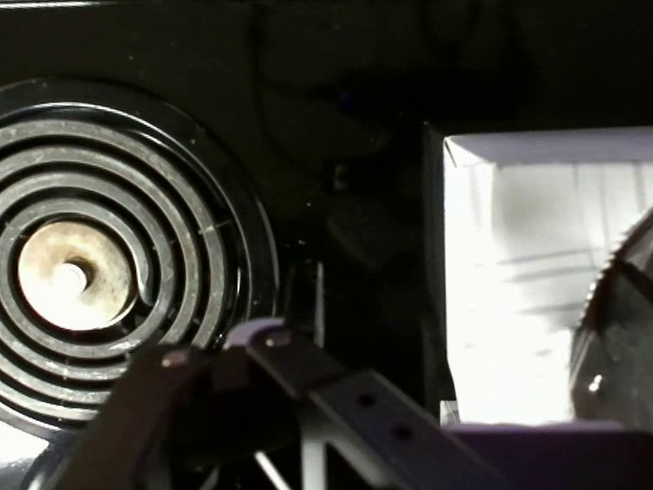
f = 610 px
Operator: What's the distance to the coil burner seen at (74, 267) from the camera position? I need it in centimeters. Just the number.
Robot: 29.6
Operator: the depth at the surface at (246, 93)? I need it in centimeters. Just the number.
Robot: 28.1
Operator: nearer the camera? the surface at (509, 356) or the surface at (264, 64)
Robot: surface at (509, 356)
Operator: Compute the depth of the surface at (622, 152) in camera coordinates. I need it in centimeters. Just the number.
Robot: 16.8
Operator: So how far is the coil burner seen at (74, 267) from the surface at (246, 93)? I need it in centimeters. Just the number.
Robot: 11.6
